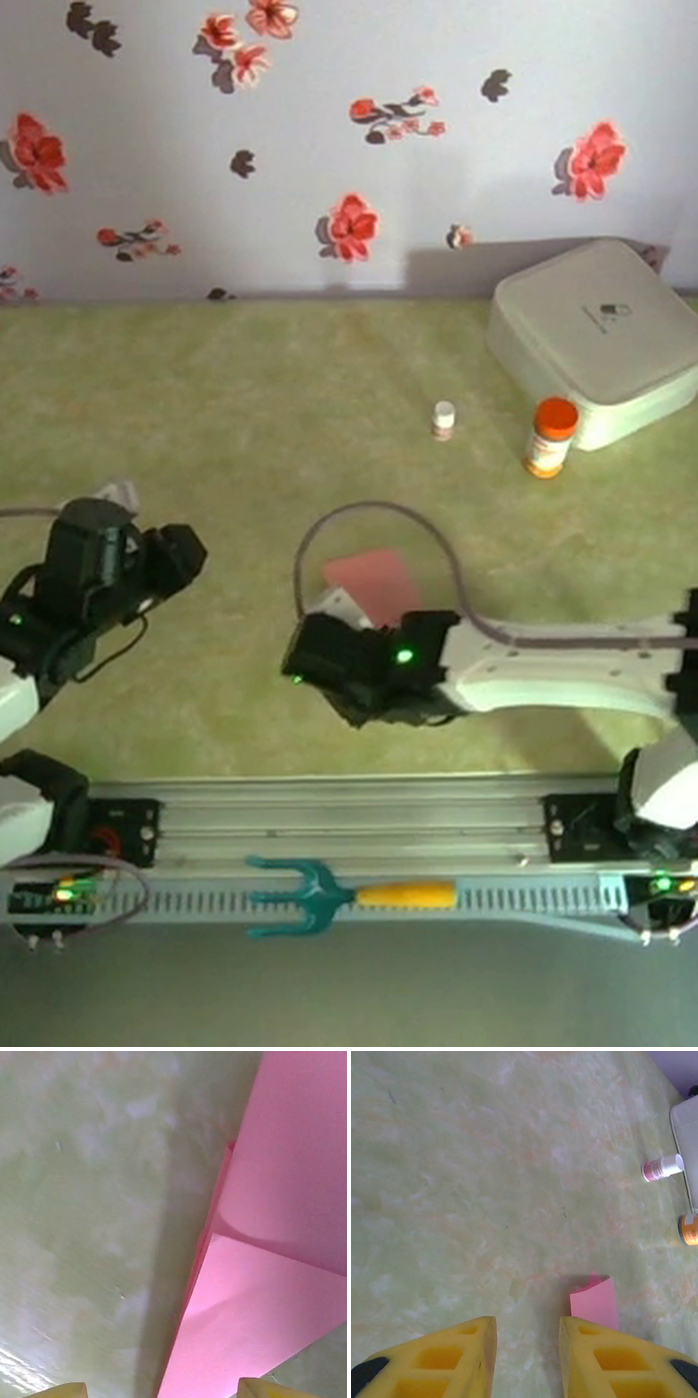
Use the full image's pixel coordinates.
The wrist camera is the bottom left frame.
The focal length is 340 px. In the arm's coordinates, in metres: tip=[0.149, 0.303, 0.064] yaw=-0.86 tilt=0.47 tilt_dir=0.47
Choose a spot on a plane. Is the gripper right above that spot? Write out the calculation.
Plane: pixel (312, 1201)
Where the gripper would land: (146, 1350)
Gap right in the image ≈ 0.078 m
Gap up in the image ≈ 0.065 m
Image right, in the arm's axes = (cos(yaw), sin(yaw)) = (cos(-0.86), sin(-0.86)) = (0.652, -0.758)
Image up, in the arm's axes = (-sin(yaw), cos(yaw)) = (0.758, 0.652)
Move = gap right × image right + gap up × image up = 0.078 × (0.652, -0.758) + 0.065 × (0.758, 0.652) = (0.100, -0.017) m
Target = tip + move = (0.149, 0.303) + (0.100, -0.017) = (0.249, 0.286) m
Distance to move = √(0.100² + (-0.017)²) = 0.101 m
Lined up (within 0.02 m)? 0.101 ≥ 0.02, so no
